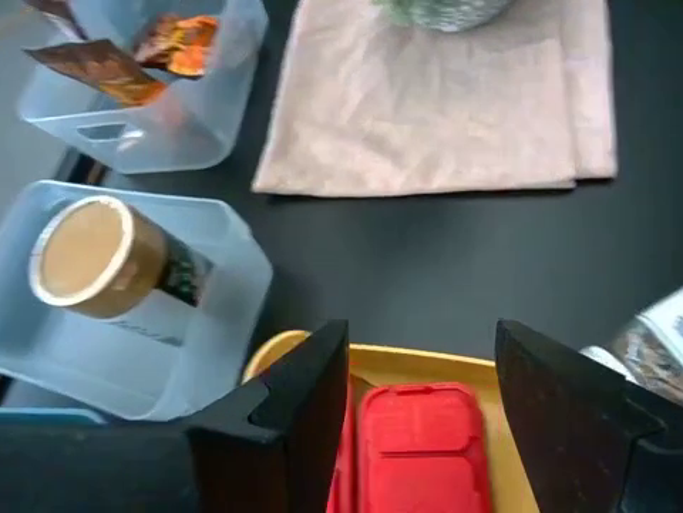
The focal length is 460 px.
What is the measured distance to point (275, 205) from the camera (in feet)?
1.133

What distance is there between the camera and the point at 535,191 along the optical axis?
283 millimetres

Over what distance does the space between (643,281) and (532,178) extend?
8.6cm

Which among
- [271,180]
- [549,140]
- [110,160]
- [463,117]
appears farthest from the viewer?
[110,160]

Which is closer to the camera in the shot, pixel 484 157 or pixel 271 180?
pixel 484 157

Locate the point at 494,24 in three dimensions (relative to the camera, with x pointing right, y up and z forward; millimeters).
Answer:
(115, 174, 340)

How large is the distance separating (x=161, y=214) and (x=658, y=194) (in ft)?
1.016

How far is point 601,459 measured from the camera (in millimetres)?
61

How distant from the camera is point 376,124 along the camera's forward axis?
339mm

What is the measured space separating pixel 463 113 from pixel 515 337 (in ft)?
0.857

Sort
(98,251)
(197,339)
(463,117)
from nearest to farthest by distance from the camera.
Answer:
(98,251) < (197,339) < (463,117)

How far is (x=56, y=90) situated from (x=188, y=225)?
0.170 meters

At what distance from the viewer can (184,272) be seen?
10.06 inches

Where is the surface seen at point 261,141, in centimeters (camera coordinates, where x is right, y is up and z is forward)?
(-6.4, 9.2, 37.6)

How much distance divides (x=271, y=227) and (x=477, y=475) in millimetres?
227

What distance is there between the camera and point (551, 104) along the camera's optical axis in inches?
11.75

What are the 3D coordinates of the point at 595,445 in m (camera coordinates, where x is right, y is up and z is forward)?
(0.036, -0.027, 0.063)

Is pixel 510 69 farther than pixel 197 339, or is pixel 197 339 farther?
pixel 510 69

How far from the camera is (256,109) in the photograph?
0.393 metres

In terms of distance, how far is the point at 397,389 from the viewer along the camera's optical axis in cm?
18.1

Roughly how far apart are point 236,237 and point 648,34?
0.303 metres

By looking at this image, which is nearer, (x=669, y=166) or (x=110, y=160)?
(x=669, y=166)

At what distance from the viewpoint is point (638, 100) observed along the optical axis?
28.4 cm
